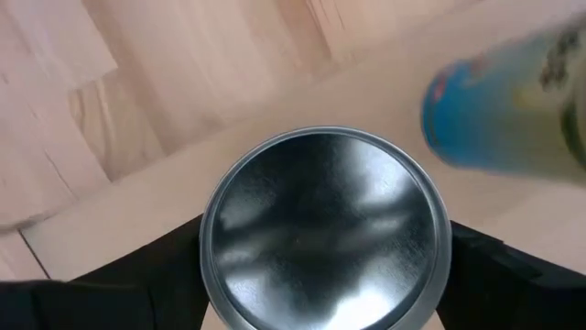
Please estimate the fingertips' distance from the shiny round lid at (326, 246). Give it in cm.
About 2.4 cm from the shiny round lid at (326, 246).
